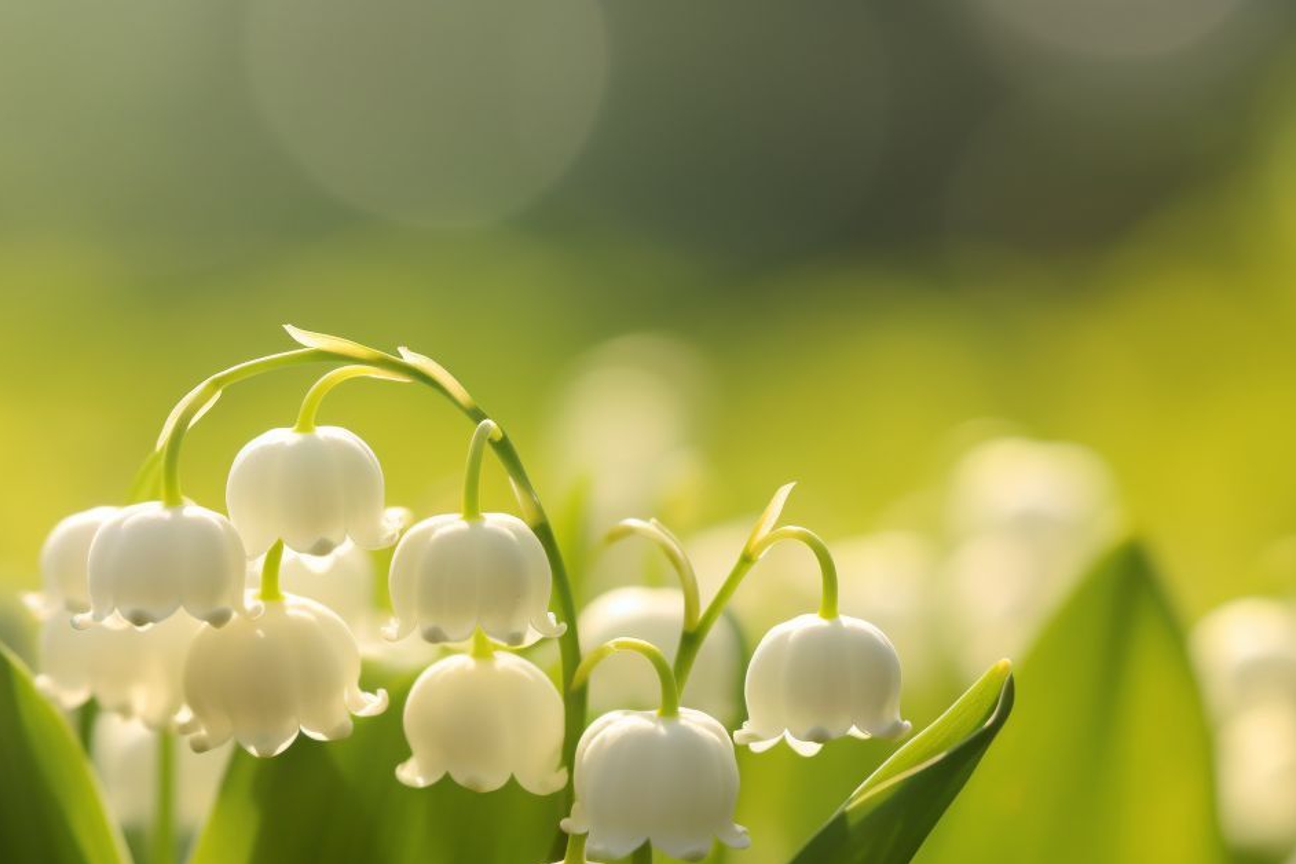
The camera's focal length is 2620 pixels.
Q: What is the depth value of the flower bud located at [275, 678] in cm?
A: 12.1 cm
Q: Please report the distance between the lens and the cluster of white flowers located at [476, 677]. [cm]
A: 12.1 cm
Q: How much extra distance from the camera does the spot at [1088, 628] have compared with the drooping flower bell located at [820, 673] in cm?
A: 2.4 cm
Q: Quick one: depth of the spot at [811, 688] in cm?
A: 12.3 cm
Q: Where along the depth axis is the spot at [1127, 597], counting from the camera in cm?
A: 14.7 cm
